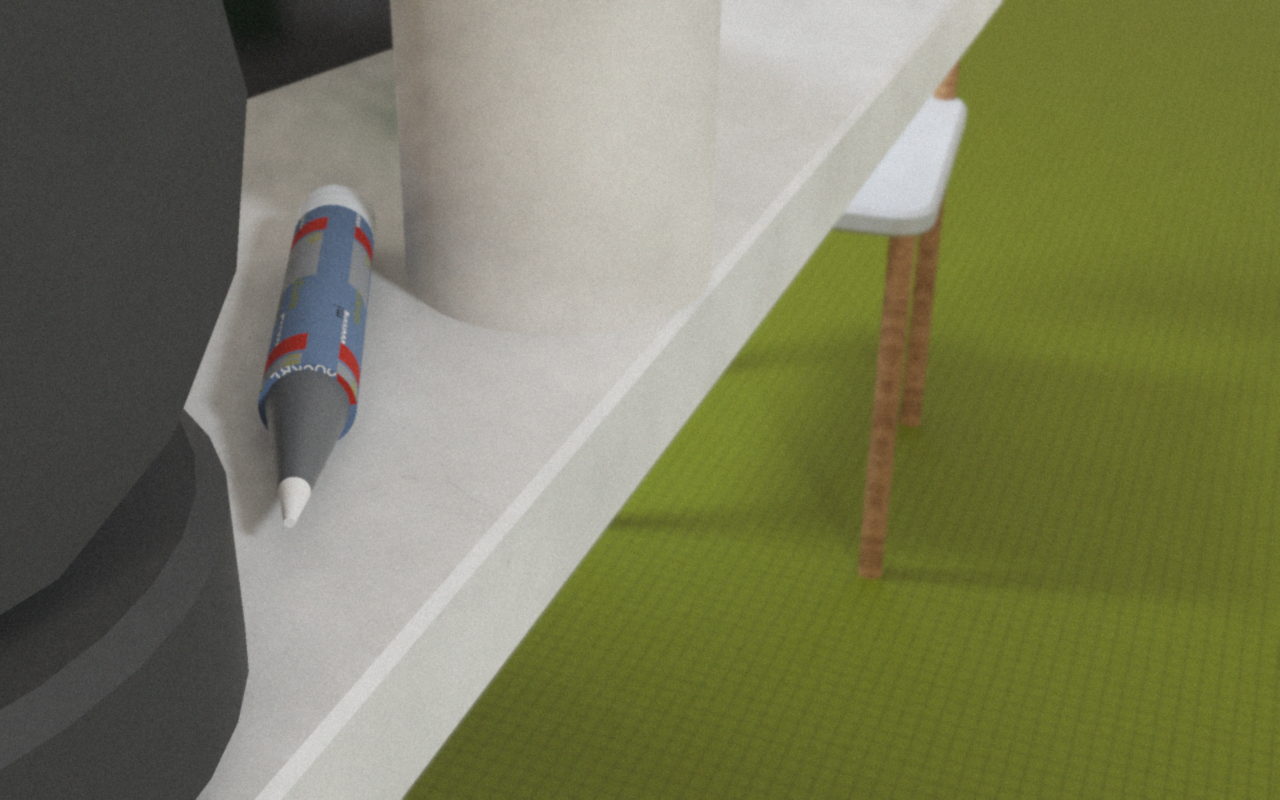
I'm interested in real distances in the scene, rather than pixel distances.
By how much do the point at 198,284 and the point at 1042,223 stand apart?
9.184ft

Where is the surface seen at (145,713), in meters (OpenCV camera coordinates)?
(-0.060, 0.038, 0.198)

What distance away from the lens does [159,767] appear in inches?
8.01

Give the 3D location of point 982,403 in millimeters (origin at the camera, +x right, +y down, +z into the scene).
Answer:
(481, 5, 2287)

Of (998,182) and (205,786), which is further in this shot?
(998,182)

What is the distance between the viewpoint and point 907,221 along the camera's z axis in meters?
1.69

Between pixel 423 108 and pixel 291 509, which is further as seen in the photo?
pixel 423 108

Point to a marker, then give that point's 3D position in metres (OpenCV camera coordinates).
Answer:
[317, 340], at (-0.060, -0.011, 0.303)

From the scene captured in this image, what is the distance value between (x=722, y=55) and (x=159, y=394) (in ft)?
1.17

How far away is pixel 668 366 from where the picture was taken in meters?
0.35

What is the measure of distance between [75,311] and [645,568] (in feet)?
5.72

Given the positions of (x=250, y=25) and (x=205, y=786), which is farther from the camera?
(x=250, y=25)

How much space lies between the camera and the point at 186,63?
192 mm

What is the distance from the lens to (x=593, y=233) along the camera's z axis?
33.6 centimetres

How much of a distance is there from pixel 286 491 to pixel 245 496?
22mm

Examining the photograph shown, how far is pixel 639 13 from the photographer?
31.8 centimetres

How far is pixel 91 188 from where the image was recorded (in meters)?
0.18

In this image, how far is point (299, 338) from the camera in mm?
303
